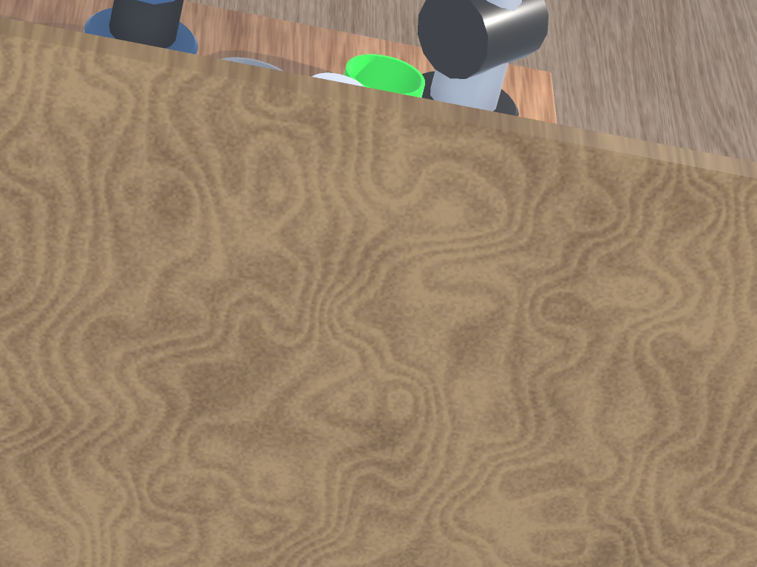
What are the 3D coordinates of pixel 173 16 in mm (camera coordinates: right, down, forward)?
(-191, -249, 2672)

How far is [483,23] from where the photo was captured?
8.631ft

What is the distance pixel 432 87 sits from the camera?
2.720 m

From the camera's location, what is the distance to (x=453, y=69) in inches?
105.13

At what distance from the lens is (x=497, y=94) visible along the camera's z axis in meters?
2.717

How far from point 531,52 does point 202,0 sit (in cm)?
220.9

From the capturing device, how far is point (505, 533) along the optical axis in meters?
1.821

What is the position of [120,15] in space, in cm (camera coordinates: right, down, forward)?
(-24.1, -25.1, 267.0)

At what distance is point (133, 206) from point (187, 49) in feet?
3.355

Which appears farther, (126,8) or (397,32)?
(397,32)

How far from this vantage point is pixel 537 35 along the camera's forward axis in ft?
8.833

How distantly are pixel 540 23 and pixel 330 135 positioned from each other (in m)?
1.053

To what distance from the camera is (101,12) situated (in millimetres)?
2720

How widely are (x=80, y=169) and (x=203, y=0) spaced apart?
3211 millimetres

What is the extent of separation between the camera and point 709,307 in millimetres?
1729

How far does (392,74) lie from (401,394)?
88.9 cm

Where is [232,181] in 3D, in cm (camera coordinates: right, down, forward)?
(-8.6, -6.0, 168.1)

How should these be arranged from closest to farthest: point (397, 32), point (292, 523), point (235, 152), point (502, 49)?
point (235, 152) → point (292, 523) → point (502, 49) → point (397, 32)

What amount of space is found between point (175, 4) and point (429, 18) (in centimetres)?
23.7

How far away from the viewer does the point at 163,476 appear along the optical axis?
1796 mm

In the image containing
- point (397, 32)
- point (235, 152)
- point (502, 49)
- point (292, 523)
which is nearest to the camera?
point (235, 152)

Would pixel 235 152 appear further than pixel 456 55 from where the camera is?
No
